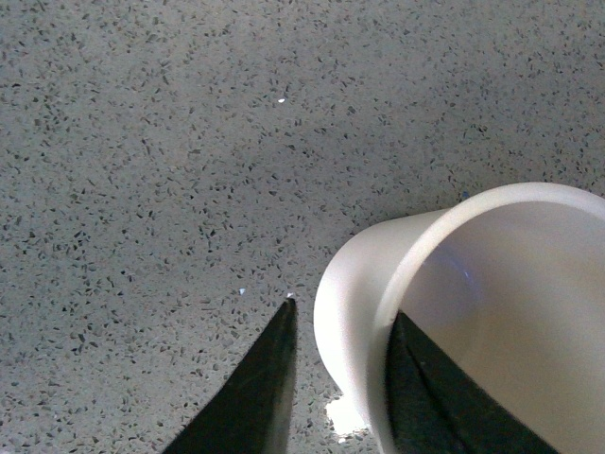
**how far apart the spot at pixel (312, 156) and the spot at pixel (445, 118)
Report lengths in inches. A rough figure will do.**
3 inches

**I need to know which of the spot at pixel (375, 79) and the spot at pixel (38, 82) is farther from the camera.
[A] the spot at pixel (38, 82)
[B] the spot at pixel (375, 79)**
B

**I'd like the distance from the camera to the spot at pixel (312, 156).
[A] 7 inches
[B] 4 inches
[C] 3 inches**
A

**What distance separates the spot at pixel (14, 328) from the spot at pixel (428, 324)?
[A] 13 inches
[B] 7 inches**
B

